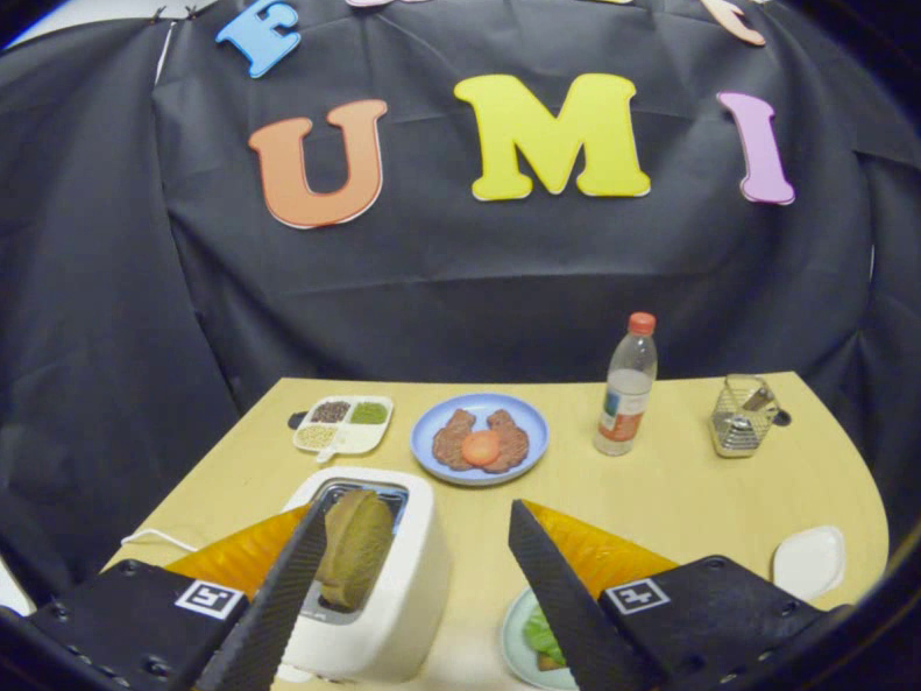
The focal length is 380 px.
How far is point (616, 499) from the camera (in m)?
0.400
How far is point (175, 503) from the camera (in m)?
0.442
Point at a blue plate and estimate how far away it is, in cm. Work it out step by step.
Position in the image: (480, 403)
Endpoints: (411, 439), (547, 439)
Span in the image = 547 - 411 = 136 px
Actual span ≈ 20.8 cm
Depth = focal length · actual span / span in the image = 380 · 20.8 / 136 = 58.1 cm
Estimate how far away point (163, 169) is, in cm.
64.9
